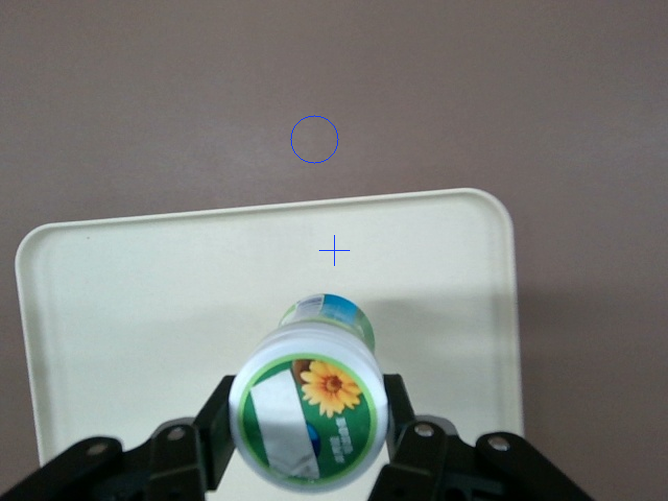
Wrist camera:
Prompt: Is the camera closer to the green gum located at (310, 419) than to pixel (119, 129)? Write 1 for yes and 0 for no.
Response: 1

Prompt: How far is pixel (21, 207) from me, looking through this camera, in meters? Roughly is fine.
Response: roughly 0.33 m

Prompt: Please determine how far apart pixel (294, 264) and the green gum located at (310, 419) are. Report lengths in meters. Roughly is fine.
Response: roughly 0.19 m

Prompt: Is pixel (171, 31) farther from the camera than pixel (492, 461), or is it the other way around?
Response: pixel (171, 31)

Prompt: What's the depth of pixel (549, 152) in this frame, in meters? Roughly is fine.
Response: roughly 0.30 m

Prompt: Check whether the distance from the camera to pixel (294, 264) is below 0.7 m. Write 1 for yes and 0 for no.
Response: 1

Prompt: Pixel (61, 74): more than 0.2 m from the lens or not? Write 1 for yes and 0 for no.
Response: 1

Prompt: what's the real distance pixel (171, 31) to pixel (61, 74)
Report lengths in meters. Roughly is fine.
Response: roughly 0.10 m

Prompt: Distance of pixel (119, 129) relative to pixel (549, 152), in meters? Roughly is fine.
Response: roughly 0.34 m

